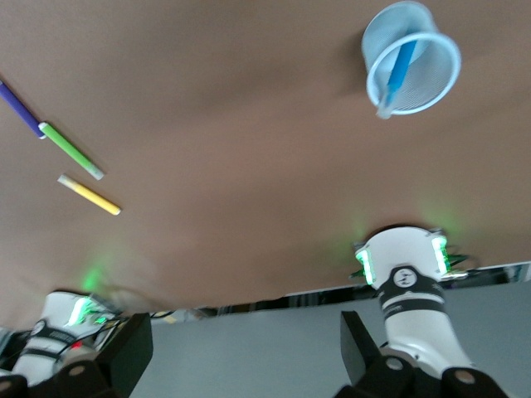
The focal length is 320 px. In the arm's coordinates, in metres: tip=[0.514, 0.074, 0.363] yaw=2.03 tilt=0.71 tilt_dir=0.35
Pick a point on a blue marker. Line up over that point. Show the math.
Blue marker: pixel (397, 74)
Where the gripper would land: (281, 39)
Gap right in the picture: about 0.134 m
Gap up in the picture: about -0.005 m
Picture right, in the arm's axes = (cos(yaw), sin(yaw)) = (cos(2.03), sin(2.03)) = (-0.443, 0.896)
Picture up, in the arm's axes = (-sin(yaw), cos(yaw)) = (-0.896, -0.443)
Move = gap right * picture right + gap up * picture up = 0.134 * (-0.443, 0.896) + (-0.005) * (-0.896, -0.443) = (-0.055, 0.122) m
New position = tip + move = (0.514, 0.074) + (-0.055, 0.122) = (0.459, 0.196) m
Length of the move = sqrt((-0.055)^2 + 0.122^2) = 0.134 m
Already lined up (within 0.02 m)? 0.134 >= 0.02, so no
